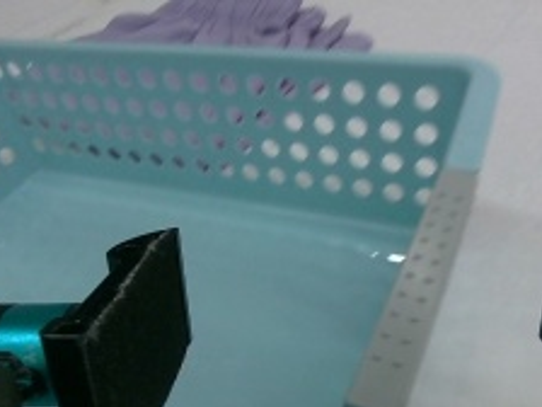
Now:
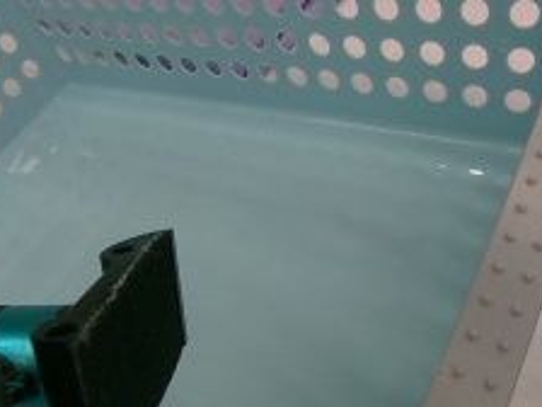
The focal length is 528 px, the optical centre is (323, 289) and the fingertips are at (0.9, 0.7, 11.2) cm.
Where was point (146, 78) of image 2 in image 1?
[114, 169]
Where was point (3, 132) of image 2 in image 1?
out of view
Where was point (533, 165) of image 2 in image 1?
[425, 231]
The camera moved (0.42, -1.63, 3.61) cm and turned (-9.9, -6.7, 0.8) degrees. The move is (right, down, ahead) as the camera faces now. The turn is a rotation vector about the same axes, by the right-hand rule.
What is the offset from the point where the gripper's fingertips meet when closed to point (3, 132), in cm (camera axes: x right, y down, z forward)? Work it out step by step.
In image 1: out of view, so can't triangulate
Depth by eye ≈ 28.2 cm
Right of the camera ≈ -17.3 cm
Down from the camera ≈ -8.5 cm
From the fingertips = (right, down, depth) - fingertips = (-17.3, -8.5, 28.2) - (0.9, 0.7, 11.2) = (-18.2, -9.2, 17.0) cm
Between the fingers? no
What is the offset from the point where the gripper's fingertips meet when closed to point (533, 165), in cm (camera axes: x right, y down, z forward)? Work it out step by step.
In image 1: (425, 231)
Lens distortion: small
With the camera's turn undone = (425, 231) rotated by (9.9, 6.7, -0.8) degrees = (494, 130)
Parallax in x = 494 - 533 = -39 px
Pixels from centre = 494 - 323 = 171 px
Depth = (focal length * move right - pixels from centre * move ahead) / parallax = (528 * 0.42 - 171 * 3.61) / (-39) = (221.76 - 617.31) / (-39) = -395.55 / (-39) = 10.1 cm
Right of the camera = (x - centre x) * depth / focal length = (533 - 323) * 10.1 / 528 = 4.0 cm
Down from the camera = (y - centre y) * depth / focal length = (165 - 289) * 10.1 / 528 = -2.4 cm
From the fingertips = (right, down, depth) - fingertips = (4.0, -2.4, 10.1) - (0.9, 0.7, 11.2) = (3.1, -3.1, -1.1) cm
Between the fingers? no
